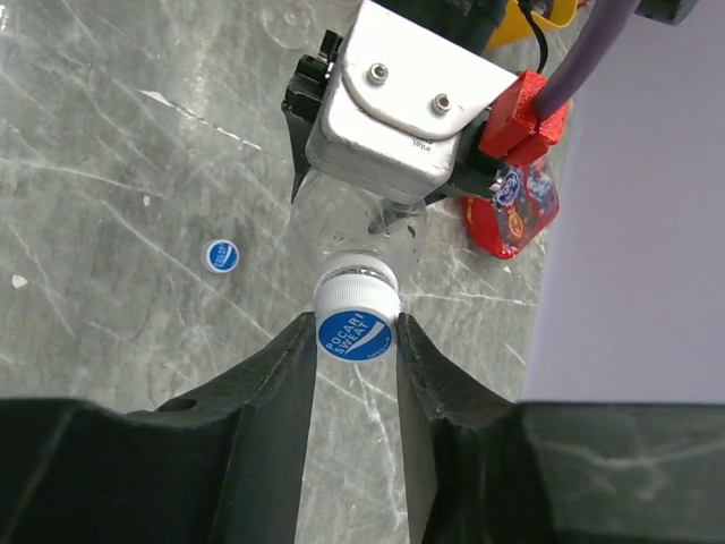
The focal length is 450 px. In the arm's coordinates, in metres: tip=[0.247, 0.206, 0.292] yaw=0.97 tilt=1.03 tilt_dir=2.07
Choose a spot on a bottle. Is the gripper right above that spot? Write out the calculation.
Bottle: pixel (355, 227)
Where the gripper would land: (355, 324)
Error right in the picture: about 0.009 m
Error up in the picture: about 0.034 m
Picture right, in the arm's axes = (cos(yaw), sin(yaw)) = (cos(0.97), sin(0.97)) = (0.565, 0.825)
Picture up, in the arm's axes = (-sin(yaw), cos(yaw)) = (-0.825, 0.565)
Move = error right * picture right + error up * picture up = 0.009 * (0.565, 0.825) + 0.034 * (-0.825, 0.565) = (-0.023, 0.027) m
Goal = tip + move = (0.247, 0.206) + (-0.023, 0.027) = (0.224, 0.233) m
Distance to move = sqrt((-0.023)^2 + 0.027^2) = 0.035 m
Lined up (within 0.02 m)? 0.035 >= 0.02, so no
